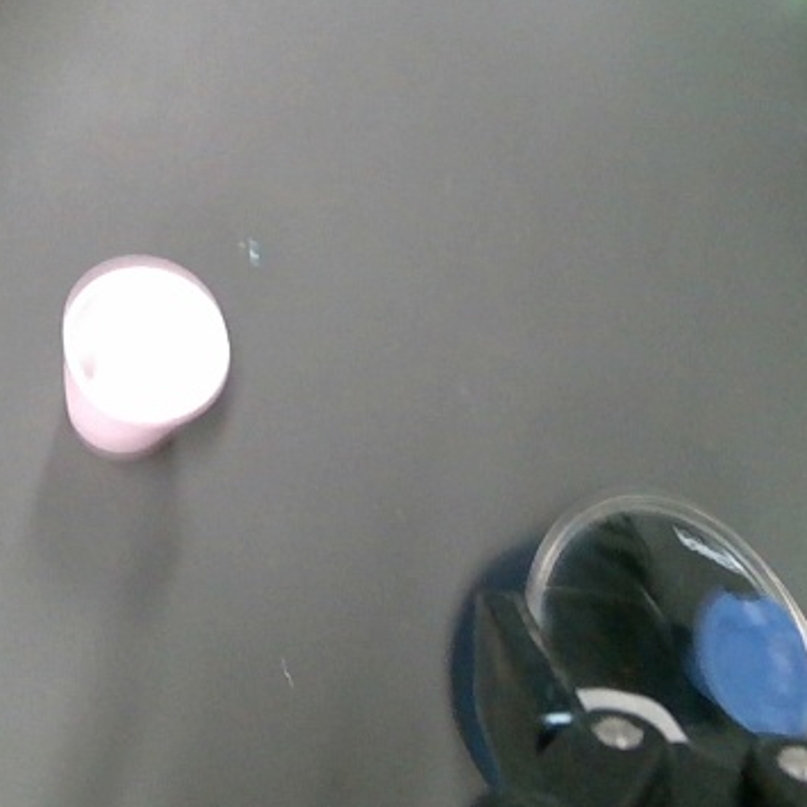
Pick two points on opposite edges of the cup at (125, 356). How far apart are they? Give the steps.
Physical span ~ 7.5 cm
Edge pixels: (63, 359), (229, 351)
Span in the image = sqrt((229 - 63)**2 + (359 - 351)**2) = 166 px
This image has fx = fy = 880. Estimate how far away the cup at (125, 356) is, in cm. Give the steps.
Depth = focal length * physical span / span in the image = 880 * 7.5 / 166 = 39.8 cm
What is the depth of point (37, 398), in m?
0.455
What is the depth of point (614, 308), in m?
0.615
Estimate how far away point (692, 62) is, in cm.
77.7
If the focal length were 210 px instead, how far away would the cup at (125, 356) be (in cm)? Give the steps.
Depth = focal length * physical span / span in the image = 210 * 7.5 / 166 = 9.5 cm
